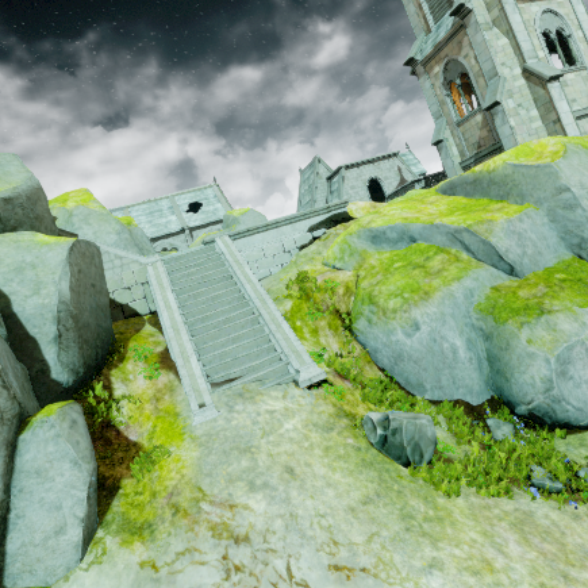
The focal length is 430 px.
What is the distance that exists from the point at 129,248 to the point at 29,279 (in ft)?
43.8

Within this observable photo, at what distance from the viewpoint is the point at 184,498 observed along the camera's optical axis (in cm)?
813

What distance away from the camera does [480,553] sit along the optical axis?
7429 mm

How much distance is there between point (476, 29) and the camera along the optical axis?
18.6 m

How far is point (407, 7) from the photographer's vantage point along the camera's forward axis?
22922 mm

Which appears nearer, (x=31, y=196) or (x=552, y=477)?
(x=552, y=477)

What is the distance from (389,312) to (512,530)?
5.31 m

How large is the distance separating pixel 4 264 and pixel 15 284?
23.0 inches

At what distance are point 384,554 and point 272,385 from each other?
436 centimetres

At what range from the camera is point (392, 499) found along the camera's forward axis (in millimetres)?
8200

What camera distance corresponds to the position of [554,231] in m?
12.5

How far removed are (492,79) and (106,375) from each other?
1983 cm

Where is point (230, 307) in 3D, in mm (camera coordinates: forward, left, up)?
(12995, 1894, -331)

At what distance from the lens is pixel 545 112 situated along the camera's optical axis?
711 inches

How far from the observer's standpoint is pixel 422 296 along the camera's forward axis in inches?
459

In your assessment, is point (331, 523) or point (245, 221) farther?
point (245, 221)

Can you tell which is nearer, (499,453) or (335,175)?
(499,453)

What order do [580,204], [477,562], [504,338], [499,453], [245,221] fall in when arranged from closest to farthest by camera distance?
[477,562] < [499,453] < [504,338] < [580,204] < [245,221]

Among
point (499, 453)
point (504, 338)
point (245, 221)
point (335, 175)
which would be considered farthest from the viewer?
point (335, 175)

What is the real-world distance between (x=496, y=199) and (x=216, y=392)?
10653 millimetres

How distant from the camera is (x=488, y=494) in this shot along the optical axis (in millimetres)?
8707

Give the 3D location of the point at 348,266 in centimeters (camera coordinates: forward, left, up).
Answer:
(1440, -180, 97)

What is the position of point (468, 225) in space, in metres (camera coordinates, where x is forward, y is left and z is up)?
(12.56, -5.11, 2.08)
